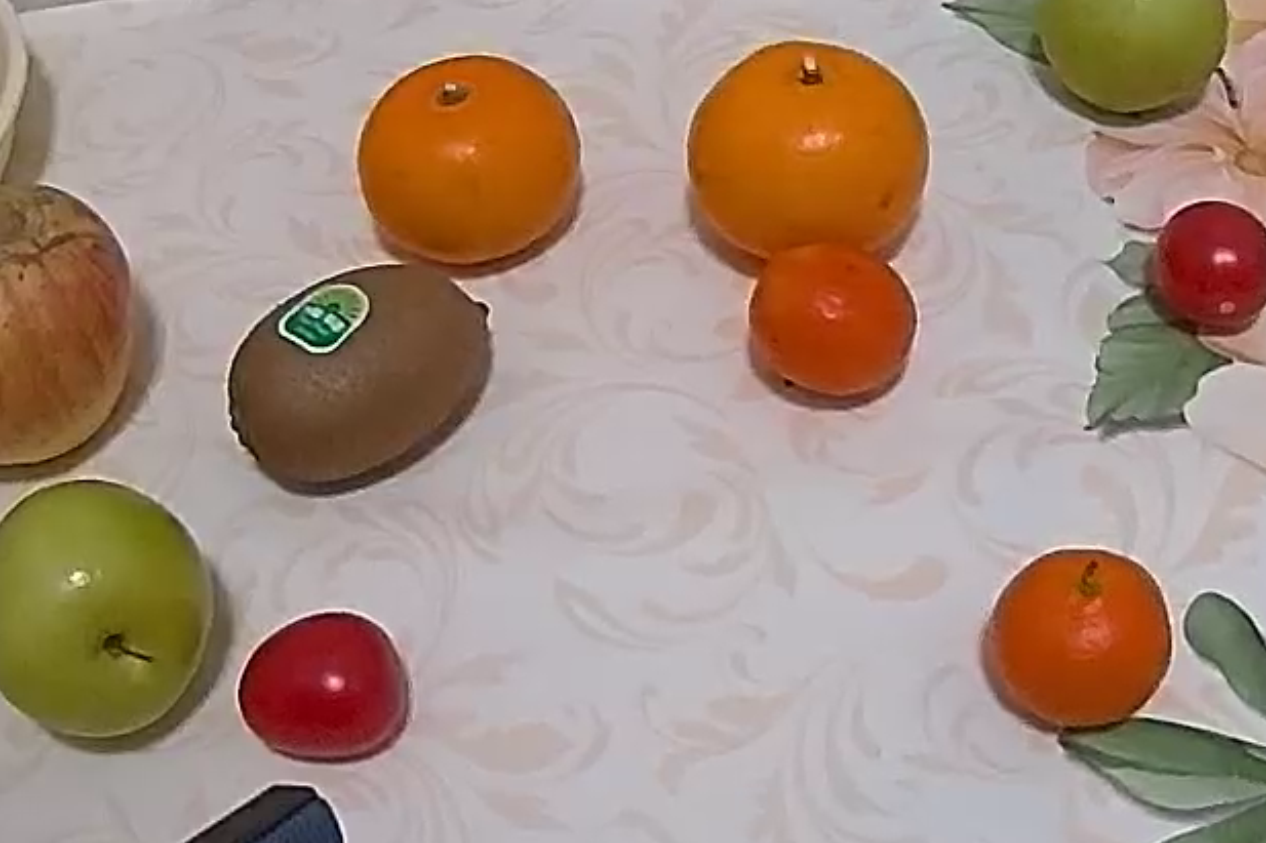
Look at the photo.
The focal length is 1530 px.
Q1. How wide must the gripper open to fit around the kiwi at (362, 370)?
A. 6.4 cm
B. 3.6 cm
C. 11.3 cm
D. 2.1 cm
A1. A.

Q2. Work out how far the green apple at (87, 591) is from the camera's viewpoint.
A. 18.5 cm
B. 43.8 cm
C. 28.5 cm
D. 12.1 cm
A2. C.

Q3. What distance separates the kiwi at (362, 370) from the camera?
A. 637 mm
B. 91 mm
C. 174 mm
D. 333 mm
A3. D.

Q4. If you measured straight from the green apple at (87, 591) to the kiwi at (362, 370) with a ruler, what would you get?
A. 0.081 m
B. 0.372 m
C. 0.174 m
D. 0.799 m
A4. A.

